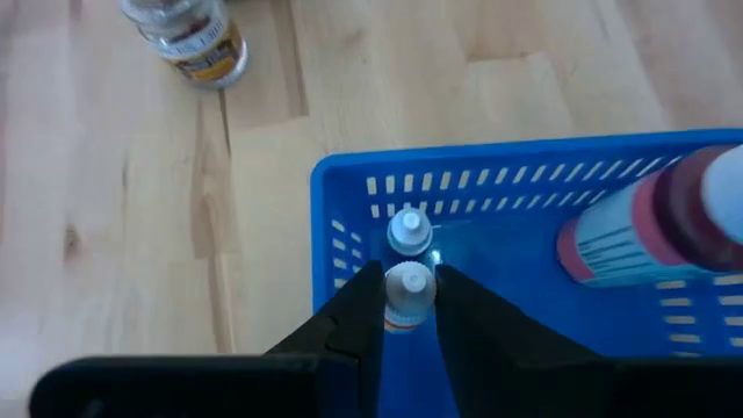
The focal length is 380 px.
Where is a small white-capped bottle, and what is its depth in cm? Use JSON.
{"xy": [409, 230], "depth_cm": 13.1}
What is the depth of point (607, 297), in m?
0.17
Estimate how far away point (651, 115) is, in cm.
19.0
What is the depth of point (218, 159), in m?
0.19
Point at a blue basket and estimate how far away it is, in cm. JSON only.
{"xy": [499, 192], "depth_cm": 15.1}
